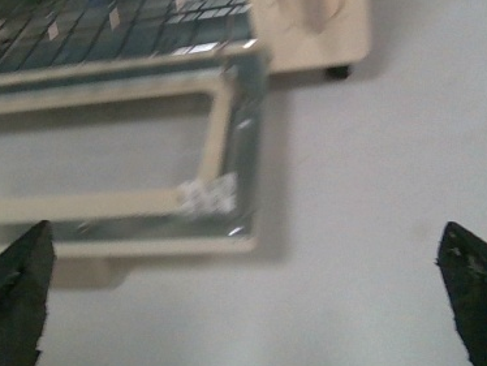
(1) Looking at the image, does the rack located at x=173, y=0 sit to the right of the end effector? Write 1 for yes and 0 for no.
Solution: 0
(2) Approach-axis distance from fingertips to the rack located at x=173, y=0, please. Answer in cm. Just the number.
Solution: 35.4
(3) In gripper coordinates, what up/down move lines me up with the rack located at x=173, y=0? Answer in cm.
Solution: 6.4 down
